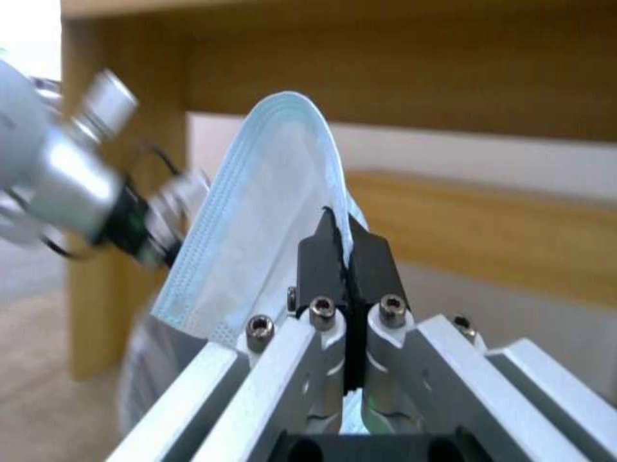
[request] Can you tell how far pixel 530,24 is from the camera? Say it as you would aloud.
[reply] fifty-eight centimetres
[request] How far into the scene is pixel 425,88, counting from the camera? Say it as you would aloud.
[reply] sixty-nine centimetres
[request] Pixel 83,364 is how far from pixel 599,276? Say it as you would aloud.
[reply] one hundred thirteen centimetres
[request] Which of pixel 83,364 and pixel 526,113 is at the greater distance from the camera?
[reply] pixel 83,364
